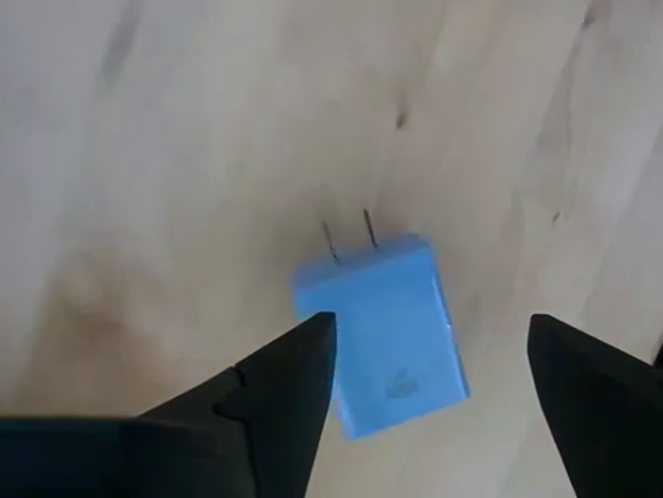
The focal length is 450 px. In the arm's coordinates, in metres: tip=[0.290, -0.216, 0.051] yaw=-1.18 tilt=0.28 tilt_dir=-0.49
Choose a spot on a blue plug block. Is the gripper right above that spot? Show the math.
Blue plug block: at (386, 339)
Going straight down, the gripper lands at: (398, 295)
Offset right in the picture ≈ -0.004 m
Offset up in the picture ≈ -0.015 m
Picture right, in the arm's axes = (cos(yaw), sin(yaw)) = (cos(-1.18), sin(-1.18)) = (0.381, -0.925)
Picture up, in the arm's axes = (-sin(yaw), cos(yaw)) = (0.925, 0.381)
Move = offset right · picture right + offset up · picture up = -0.004 · (0.381, -0.925) + (-0.015) · (0.925, 0.381) = (-0.015, -0.002) m
Target = tip + move = (0.290, -0.216) + (-0.015, -0.002) = (0.275, -0.218) m
Distance to move = √((-0.015)² + (-0.002)²) = 0.015 m
Lined up (within 0.02 m)? 0.015 < 0.02, so yes
